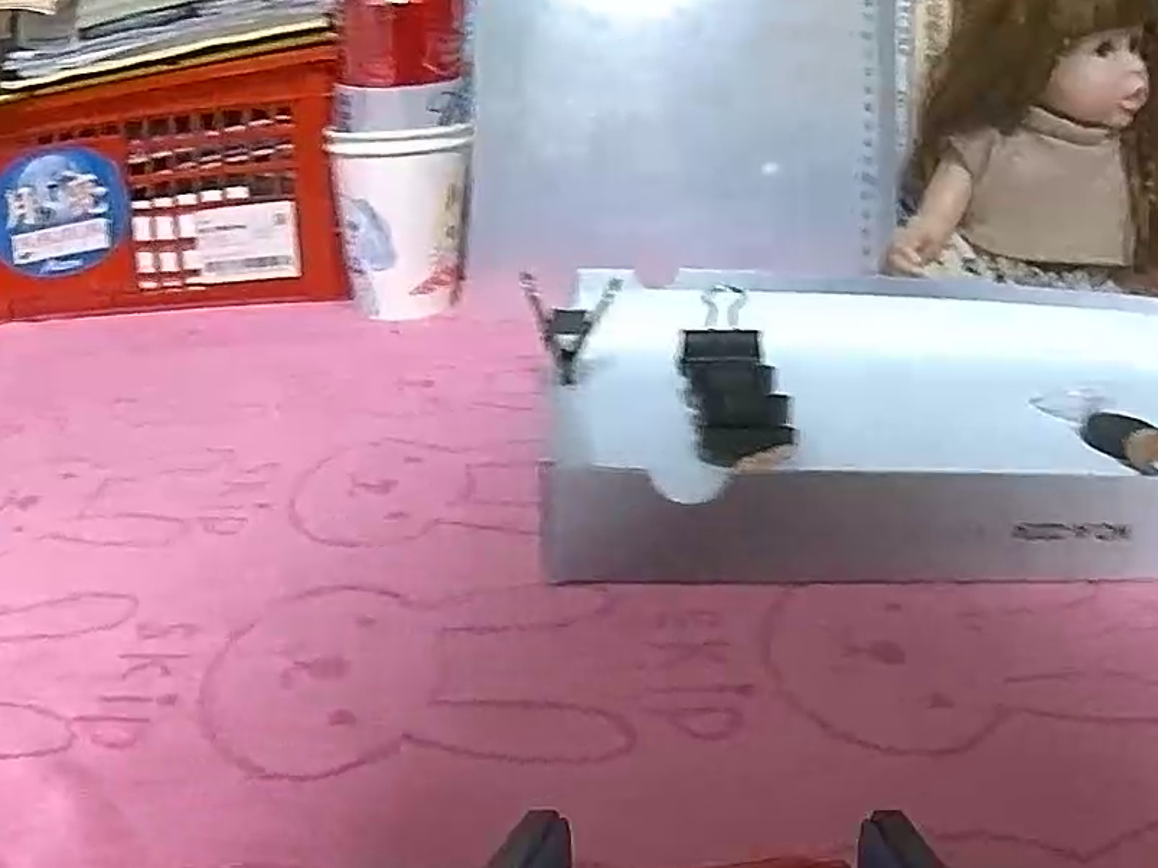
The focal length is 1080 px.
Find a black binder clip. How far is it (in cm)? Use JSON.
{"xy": [739, 407], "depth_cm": 36.9}
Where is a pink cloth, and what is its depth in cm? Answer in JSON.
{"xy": [121, 614], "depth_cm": 26.3}
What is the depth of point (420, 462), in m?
0.357
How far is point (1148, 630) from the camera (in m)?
0.283
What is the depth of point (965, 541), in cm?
29.2
